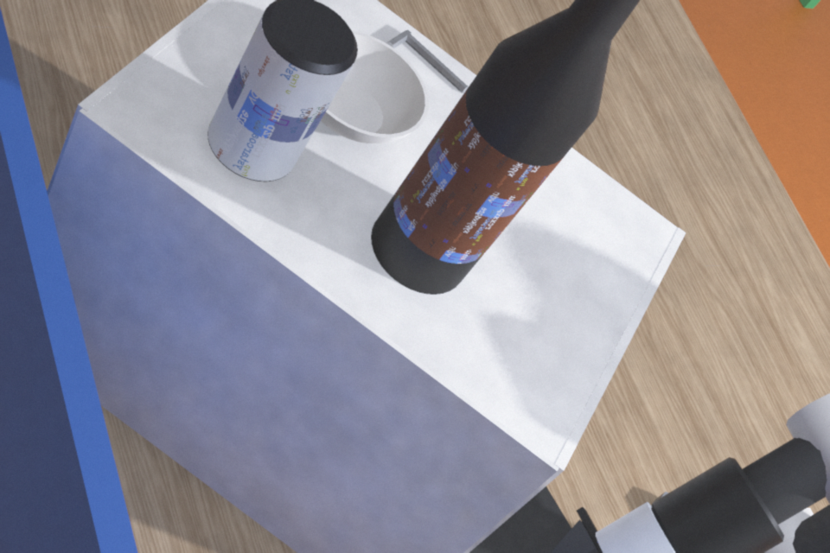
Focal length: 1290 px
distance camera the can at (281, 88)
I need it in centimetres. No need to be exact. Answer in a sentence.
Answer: It's 83 cm away.
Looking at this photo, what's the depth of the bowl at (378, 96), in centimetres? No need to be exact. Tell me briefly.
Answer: Maybe 100 cm.
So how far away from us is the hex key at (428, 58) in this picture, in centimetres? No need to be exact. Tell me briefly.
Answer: Looks like 105 cm.
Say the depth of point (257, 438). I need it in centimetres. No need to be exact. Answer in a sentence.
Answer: The depth is 101 cm.
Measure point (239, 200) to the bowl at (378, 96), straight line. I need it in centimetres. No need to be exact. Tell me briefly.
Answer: Close to 17 cm.
